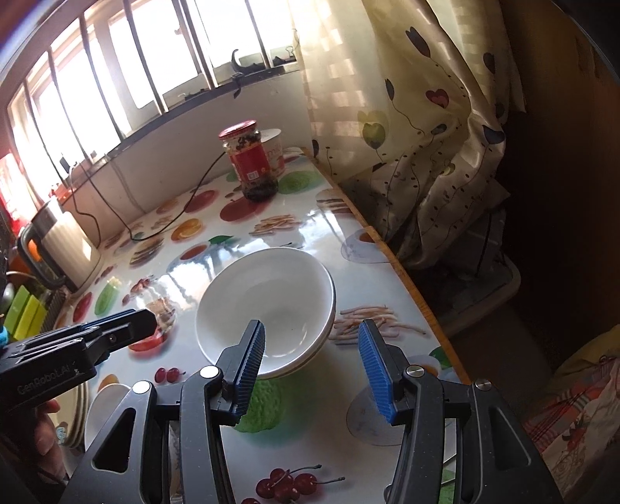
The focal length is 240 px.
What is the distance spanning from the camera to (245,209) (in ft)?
1.286

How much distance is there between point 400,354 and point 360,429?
0.099 m

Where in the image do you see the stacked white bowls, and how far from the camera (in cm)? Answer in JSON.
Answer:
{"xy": [267, 306], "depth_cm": 20.2}

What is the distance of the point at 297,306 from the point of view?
195 mm

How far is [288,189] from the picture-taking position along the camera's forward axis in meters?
0.404

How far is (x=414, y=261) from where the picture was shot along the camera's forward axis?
0.466 metres

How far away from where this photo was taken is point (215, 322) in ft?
0.587

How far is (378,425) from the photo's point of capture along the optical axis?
13.8cm

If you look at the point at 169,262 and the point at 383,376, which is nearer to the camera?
the point at 383,376

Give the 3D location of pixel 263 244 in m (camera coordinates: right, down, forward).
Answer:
(-0.061, -0.024, 0.310)

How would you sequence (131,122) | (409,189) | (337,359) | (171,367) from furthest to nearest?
(131,122) > (409,189) > (171,367) > (337,359)

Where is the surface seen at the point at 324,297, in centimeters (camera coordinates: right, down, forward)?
(1.0, 2.4, 16.8)

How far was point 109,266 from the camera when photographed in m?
0.416

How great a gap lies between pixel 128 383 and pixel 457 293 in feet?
2.230

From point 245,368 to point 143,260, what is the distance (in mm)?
420

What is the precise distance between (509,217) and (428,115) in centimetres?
41.9

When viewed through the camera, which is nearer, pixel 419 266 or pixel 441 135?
pixel 441 135

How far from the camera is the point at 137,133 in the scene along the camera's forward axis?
16.52 inches
